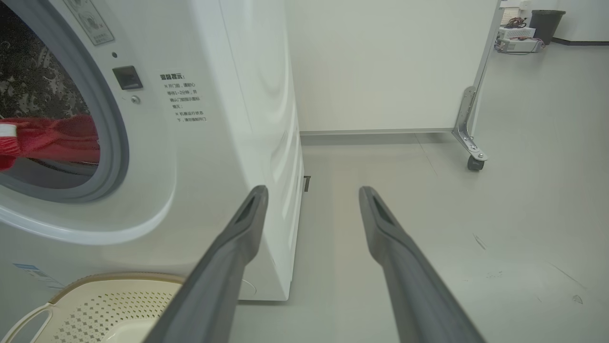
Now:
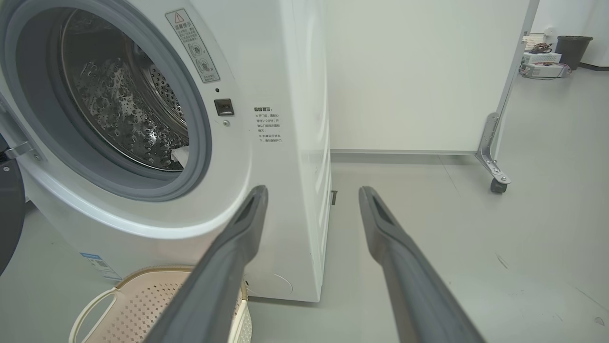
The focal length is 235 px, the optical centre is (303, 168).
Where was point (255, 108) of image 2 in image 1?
[162, 76]
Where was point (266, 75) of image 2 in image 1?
[167, 28]
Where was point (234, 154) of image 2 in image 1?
[156, 140]
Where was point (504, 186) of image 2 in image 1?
[481, 163]
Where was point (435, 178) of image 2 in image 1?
[411, 158]
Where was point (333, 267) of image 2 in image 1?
[305, 260]
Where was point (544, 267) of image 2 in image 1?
[523, 246]
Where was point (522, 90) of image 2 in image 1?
[498, 66]
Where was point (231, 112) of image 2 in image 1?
[138, 85]
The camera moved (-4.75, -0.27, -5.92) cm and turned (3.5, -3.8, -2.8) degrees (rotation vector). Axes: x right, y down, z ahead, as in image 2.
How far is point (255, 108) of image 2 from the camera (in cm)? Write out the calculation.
Same point in image 1: (162, 76)
Lens distortion: small
With the camera's turn undone = (162, 76) rotated by (-3.5, 3.8, 2.8) degrees = (189, 89)
Disparity in x = 189 - 255 = -66 px
Pixels from centre = 189 - 303 = -114 px
Depth = (focal length * move right - pixels from centre * move ahead) / disparity = (235 * (-4.75) - (-114) * (-5.92)) / (-66) = (-1116.25 - 674.88) / (-66) = -1791.13 / (-66) = 27.1 cm
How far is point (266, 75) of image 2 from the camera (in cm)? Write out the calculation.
Same point in image 1: (167, 28)
Lens distortion: small
With the camera's turn undone = (167, 28) rotated by (-3.5, 3.8, 2.8) degrees = (197, 45)
Disparity in x = 197 - 266 = -69 px
Pixels from centre = 197 - 303 = -106 px
Depth = (focal length * move right - pixels from centre * move ahead) / disparity = (235 * (-4.75) - (-106) * (-5.92)) / (-69) = (-1116.25 - 627.52) / (-69) = -1743.77 / (-69) = 25.3 cm
